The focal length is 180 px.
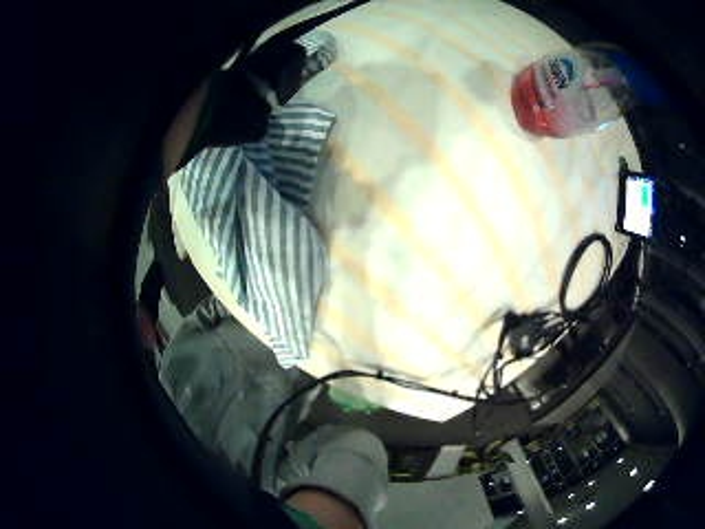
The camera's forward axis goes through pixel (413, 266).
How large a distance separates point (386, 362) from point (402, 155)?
0.919 ft

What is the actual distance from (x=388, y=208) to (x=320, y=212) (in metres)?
0.073

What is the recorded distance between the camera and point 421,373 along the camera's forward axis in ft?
0.902

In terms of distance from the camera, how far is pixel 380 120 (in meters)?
0.140

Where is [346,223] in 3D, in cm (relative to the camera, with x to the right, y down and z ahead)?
(-6.9, -4.5, 17.6)

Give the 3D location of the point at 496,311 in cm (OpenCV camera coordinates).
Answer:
(11.8, 6.4, 23.4)

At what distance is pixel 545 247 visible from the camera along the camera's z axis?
20.1cm

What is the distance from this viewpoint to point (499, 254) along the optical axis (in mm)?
200

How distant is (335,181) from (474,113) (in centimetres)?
16.5

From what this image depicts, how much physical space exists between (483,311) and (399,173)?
0.201 m

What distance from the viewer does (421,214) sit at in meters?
0.178

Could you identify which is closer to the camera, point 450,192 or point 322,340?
point 450,192

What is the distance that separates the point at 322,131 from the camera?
0.411 ft

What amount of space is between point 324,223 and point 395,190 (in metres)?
0.082

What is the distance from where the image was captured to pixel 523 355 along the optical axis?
0.907 feet

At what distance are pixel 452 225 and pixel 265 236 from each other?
0.176 metres

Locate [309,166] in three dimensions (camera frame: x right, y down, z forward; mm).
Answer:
(-100, -97, 138)

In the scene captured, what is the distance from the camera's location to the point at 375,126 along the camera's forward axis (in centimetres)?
14.2

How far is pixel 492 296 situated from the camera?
222 mm

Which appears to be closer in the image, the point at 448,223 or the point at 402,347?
the point at 448,223
